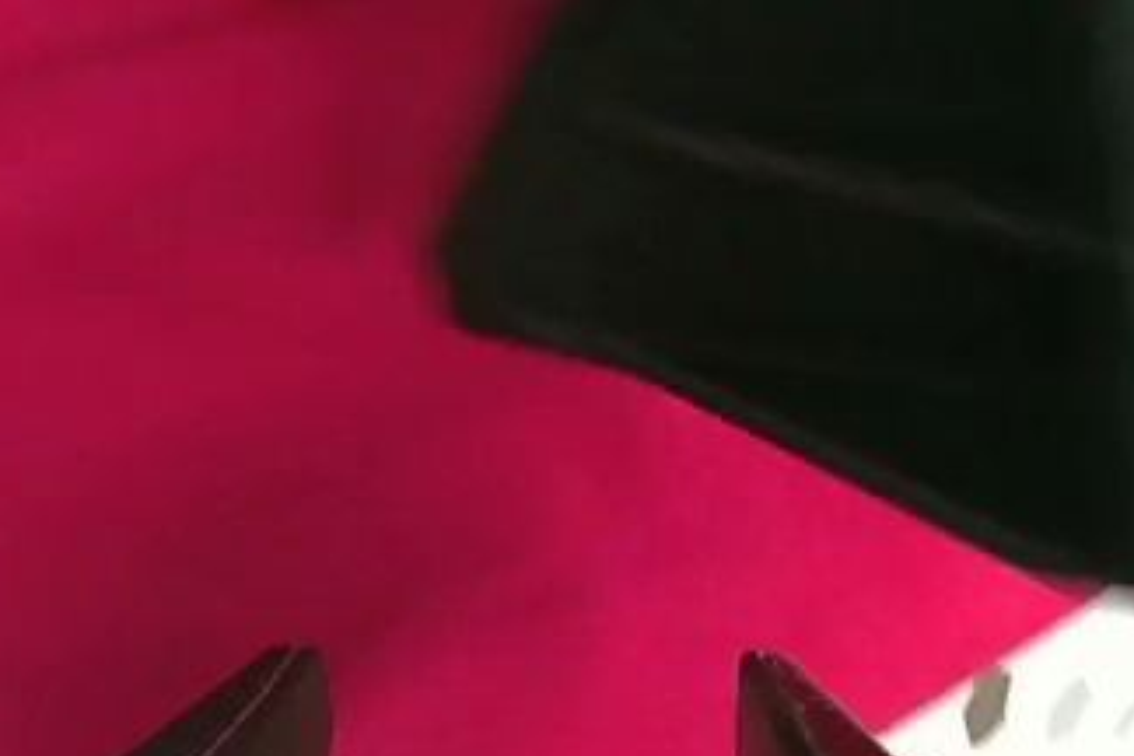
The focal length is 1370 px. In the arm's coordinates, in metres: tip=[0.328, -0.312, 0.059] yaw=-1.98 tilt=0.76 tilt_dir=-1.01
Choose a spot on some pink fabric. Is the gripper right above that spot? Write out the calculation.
Pink fabric: at (1, 5)
Going straight down, the gripper lands at: (399, 576)
Error right in the image: about -0.043 m
Error up in the image: about 0.071 m
Image right, in the arm's axes = (cos(yaw), sin(yaw)) = (cos(-1.98), sin(-1.98)) = (-0.398, -0.917)
Image up, in the arm's axes = (-sin(yaw), cos(yaw)) = (0.917, -0.398)
Move = error right * image right + error up * image up = -0.043 * (-0.398, -0.917) + 0.071 * (0.917, -0.398) = (0.082, 0.011) m
Goal = tip + move = (0.328, -0.312) + (0.082, 0.011) = (0.410, -0.301) m
Length of the move = sqrt(0.082^2 + 0.011^2) = 0.083 m
Lined up (within 0.02 m)? 0.083 >= 0.02, so no
